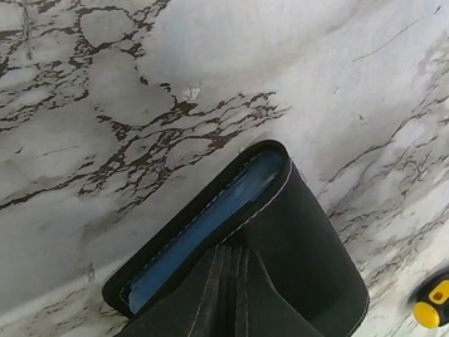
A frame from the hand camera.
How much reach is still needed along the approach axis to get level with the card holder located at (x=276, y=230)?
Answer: 1.1 cm.
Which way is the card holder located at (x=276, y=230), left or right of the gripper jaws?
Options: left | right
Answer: right
